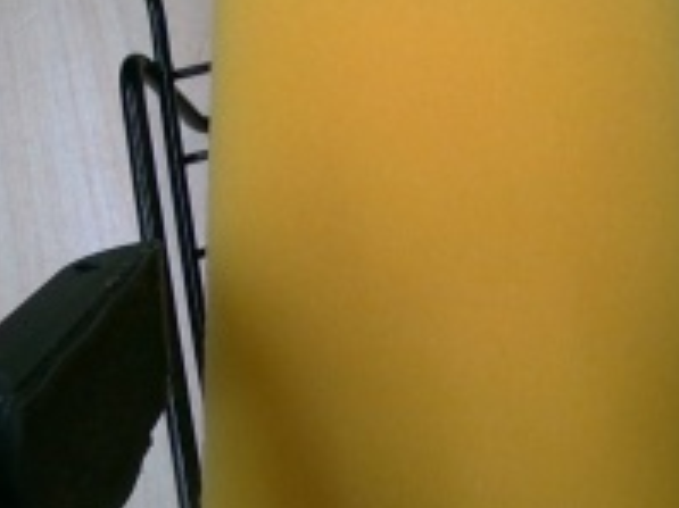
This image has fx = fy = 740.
Along the camera's viewing axis, the sponge at (x=458, y=243) is 98 millimetres out.
The distance from the sponge at (x=458, y=243) to the surface at (x=284, y=305) is 24 millimetres.
The camera sees the surface at (x=397, y=451) at a depth of 95 millimetres.
Seen from the camera, the surface at (x=243, y=397) lies at a depth of 98 millimetres.
The camera sees the surface at (x=288, y=257) at a depth of 100 millimetres.
